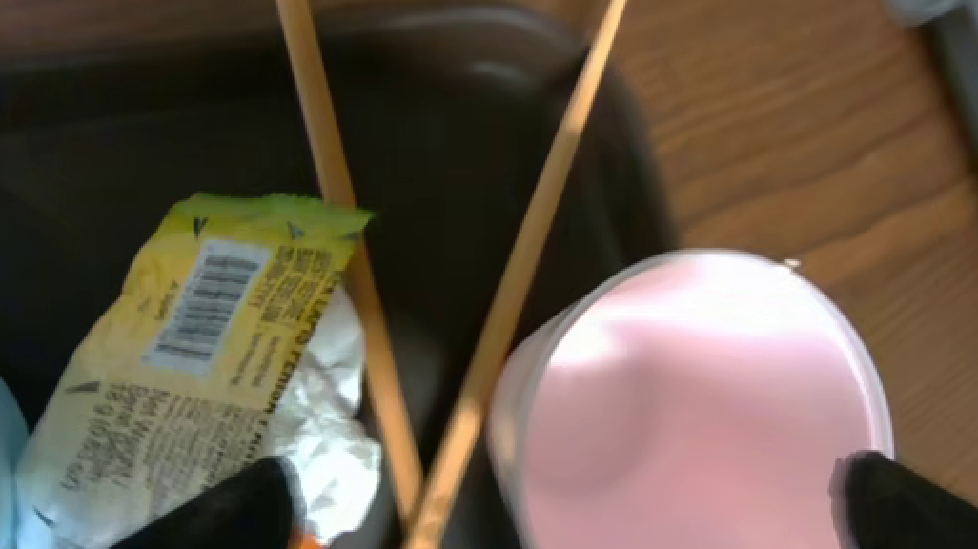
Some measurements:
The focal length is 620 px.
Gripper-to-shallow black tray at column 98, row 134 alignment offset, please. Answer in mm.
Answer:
left: 125 / up: 32
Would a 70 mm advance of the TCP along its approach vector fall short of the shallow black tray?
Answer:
Yes.
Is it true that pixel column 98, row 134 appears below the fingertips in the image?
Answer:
No.
